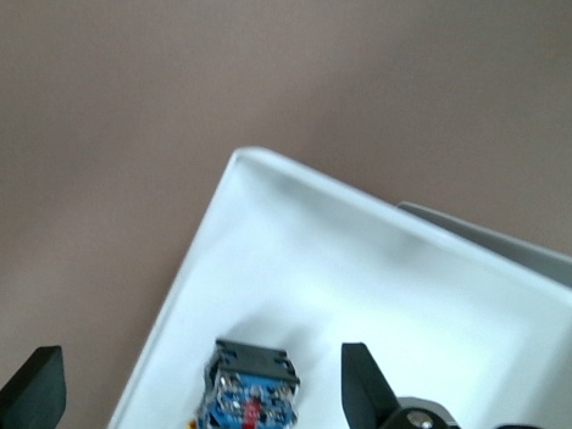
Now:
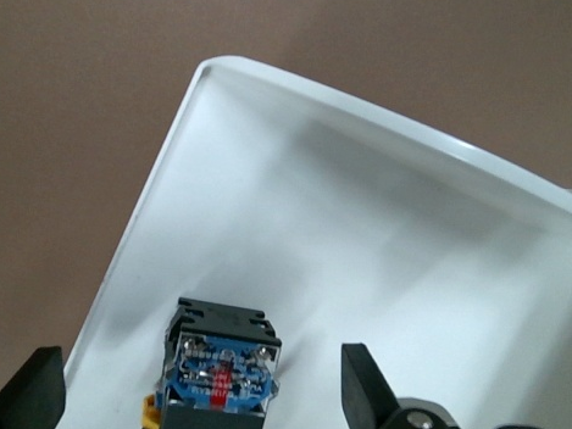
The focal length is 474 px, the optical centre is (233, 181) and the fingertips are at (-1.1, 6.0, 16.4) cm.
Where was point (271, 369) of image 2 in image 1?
[292, 402]
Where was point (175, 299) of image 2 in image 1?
[212, 340]
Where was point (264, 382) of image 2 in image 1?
[285, 412]
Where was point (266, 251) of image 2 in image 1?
[288, 301]
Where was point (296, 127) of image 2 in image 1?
[313, 202]
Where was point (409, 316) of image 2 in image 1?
[410, 355]
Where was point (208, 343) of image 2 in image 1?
[240, 380]
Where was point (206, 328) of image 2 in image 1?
[239, 367]
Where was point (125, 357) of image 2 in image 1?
[171, 387]
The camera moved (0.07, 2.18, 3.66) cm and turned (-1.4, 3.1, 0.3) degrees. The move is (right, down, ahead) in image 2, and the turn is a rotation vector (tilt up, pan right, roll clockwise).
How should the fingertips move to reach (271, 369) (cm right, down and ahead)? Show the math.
Match in image 1: (292, 402)
Lens distortion: small
With the camera's turn undone = (292, 402) rotated by (1.4, -3.1, -0.3) degrees = (267, 387)
Parallax in y = 387 − 369 = 18 px
Pixels from centre = 387 − 181 = 206 px
Depth = (focal length × move down − pixels from centre × move ahead) / parallax = (474 × 2.18 − 206 × 3.66) / 18 = (1033.32 − 753.96) / 18 = 279.36 / 18 = 15.5 cm
Right of the camera = (x − centre x) × depth / focal length = (271 − 233) × 15.5 / 474 = 1.2 cm
Down from the camera = (y − centre y) × depth / focal length = (369 − 181) × 15.5 / 474 = 6.1 cm
From the fingertips = (right, down, depth) − fingertips = (1.2, 6.1, 15.5) − (-1.1, 6.0, 16.4) = (2.3, 0.1, -0.9) cm
Would the fingertips close on that exact spot? maybe
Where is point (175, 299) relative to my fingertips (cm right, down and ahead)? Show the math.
Match in image 1: (212, 340)
Lens distortion: small
With the camera's turn undone = (212, 340) rotated by (1.4, -3.1, -0.3) degrees = (187, 328)
Parallax in y = 328 − 299 = 29 px
Pixels from centre = 328 − 181 = 147 px
Depth = (focal length × move down − pixels from centre × move ahead) / parallax = (474 × 2.18 − 147 × 3.66) / 29 = (1033.32 − 538.02) / 29 = 495.3 / 29 = 17.1 cm
Right of the camera = (x − centre x) × depth / focal length = (175 − 233) × 17.1 / 474 = -2.1 cm
Down from the camera = (y − centre y) × depth / focal length = (299 − 181) × 17.1 / 474 = 4.3 cm
From the fingertips = (right, down, depth) − fingertips = (-2.1, 4.3, 17.1) − (-1.1, 6.0, 16.4) = (-1.0, -1.7, 0.7) cm
Would the fingertips close on that exact spot? maybe
